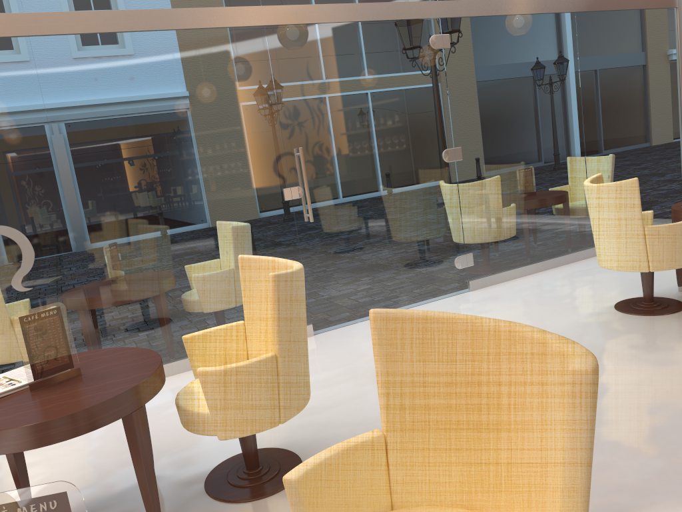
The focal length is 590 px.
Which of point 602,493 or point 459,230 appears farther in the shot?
point 459,230

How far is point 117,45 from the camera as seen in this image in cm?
410

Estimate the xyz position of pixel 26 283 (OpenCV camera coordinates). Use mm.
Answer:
(-2125, 187, 3997)

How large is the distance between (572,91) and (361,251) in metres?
2.83

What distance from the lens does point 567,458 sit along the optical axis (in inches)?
43.9

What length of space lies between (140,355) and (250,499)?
0.82m

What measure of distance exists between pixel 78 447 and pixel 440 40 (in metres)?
4.26

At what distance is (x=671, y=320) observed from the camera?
4109 millimetres

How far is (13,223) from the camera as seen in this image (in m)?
3.93

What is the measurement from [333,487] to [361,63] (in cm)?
402

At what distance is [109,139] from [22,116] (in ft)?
1.78

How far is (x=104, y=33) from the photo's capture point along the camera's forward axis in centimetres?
407

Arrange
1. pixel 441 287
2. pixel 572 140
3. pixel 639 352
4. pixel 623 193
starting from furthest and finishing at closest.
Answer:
pixel 572 140 > pixel 441 287 > pixel 623 193 > pixel 639 352

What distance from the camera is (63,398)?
2311mm

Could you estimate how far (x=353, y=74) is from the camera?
490 centimetres

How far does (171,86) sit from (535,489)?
3.78 m

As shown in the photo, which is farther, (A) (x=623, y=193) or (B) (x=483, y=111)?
(B) (x=483, y=111)

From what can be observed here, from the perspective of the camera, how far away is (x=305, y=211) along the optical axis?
483 cm

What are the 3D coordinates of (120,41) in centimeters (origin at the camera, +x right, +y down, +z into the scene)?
(-154, -149, 411)

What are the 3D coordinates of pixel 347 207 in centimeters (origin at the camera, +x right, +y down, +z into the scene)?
(6, -41, 499)

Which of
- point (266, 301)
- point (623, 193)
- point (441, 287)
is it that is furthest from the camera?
point (441, 287)

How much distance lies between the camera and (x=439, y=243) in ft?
17.8

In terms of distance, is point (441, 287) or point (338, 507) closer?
point (338, 507)
